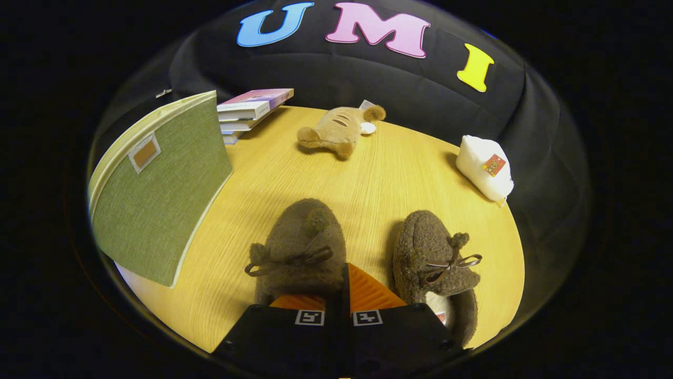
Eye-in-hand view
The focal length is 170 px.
The surface at (206, 248) has a depth from the camera of 170 mm.
The surface at (399, 106) has a depth from the camera of 539 mm.
The surface at (430, 122) has a depth from the camera of 572 mm.
The surface at (407, 200) has a depth from the camera of 278 mm.
